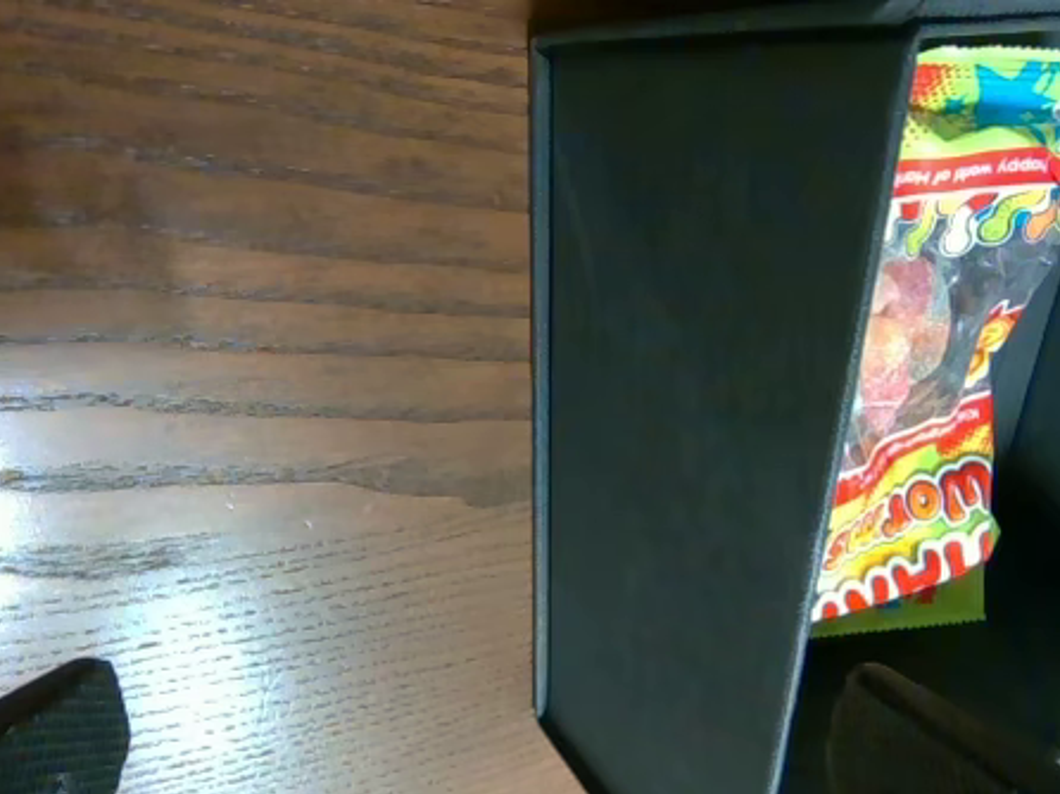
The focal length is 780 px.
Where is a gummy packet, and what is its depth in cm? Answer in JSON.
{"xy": [1001, 98], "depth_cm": 17.9}
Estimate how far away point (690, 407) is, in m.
0.134
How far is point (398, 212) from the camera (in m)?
0.150
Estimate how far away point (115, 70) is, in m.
0.121
